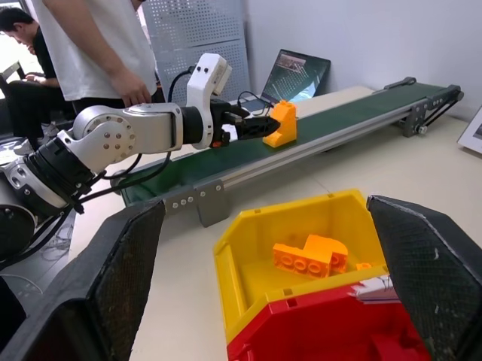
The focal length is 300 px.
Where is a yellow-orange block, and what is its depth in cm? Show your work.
Position in the image: (283, 112)
Endpoints: (277, 146), (290, 103)
Apparent size = √((290 - 277)² + (146 - 103)²) = 45 px
Physical size ≈ 6.6 cm
Depth = focal length × physical size / apparent size = 300 × 6.6 / 45 = 44.0 cm
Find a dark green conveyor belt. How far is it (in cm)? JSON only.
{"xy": [190, 169], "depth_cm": 40.7}
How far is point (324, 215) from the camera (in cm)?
33.5
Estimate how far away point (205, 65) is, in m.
0.371
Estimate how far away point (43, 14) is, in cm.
82.6
